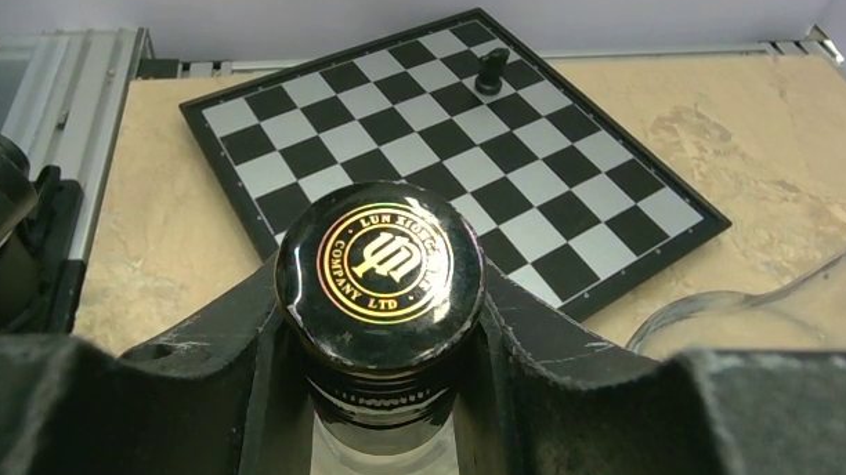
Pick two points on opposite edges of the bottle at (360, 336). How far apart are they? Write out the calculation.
Physical size ≈ 2.3 cm
Edges: (295, 336), (469, 336)
Size in pixels = 469 − 295 = 174 px
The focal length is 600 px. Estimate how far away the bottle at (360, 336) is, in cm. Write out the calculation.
Distance = focal length × physical size / size in pixels = 600 × 2.3 / 174 = 7.9 cm
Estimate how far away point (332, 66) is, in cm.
53.9
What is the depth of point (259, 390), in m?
0.069
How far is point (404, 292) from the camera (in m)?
0.078
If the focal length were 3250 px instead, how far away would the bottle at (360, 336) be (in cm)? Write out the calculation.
Distance = focal length × physical size / size in pixels = 3250 × 2.3 / 174 = 43.0 cm
